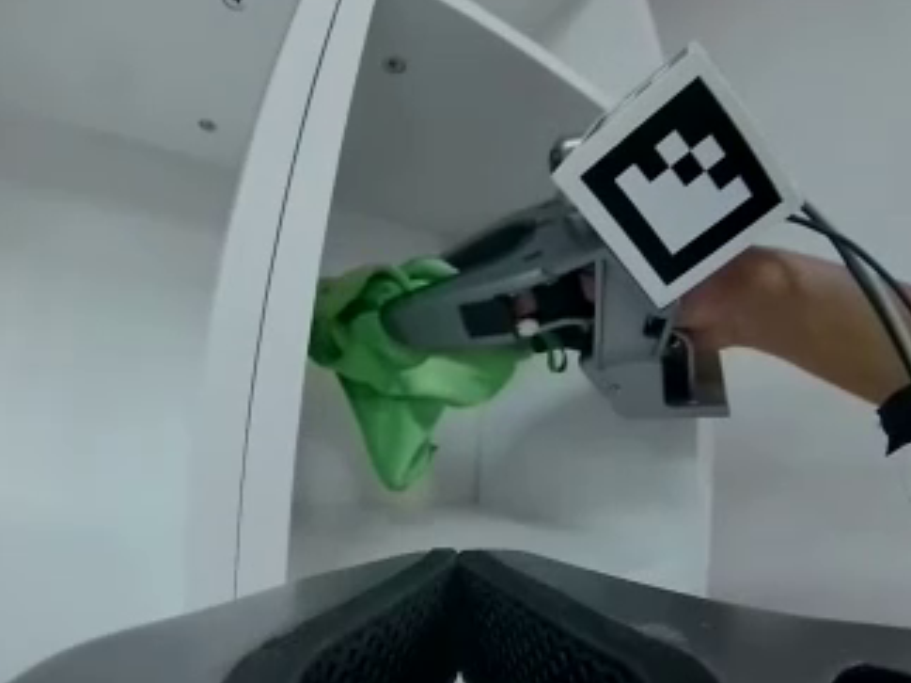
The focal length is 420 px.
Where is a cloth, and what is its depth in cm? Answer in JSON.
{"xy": [376, 368], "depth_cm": 24.6}
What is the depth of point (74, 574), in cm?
23.7
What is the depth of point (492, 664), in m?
0.087
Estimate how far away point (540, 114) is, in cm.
27.0
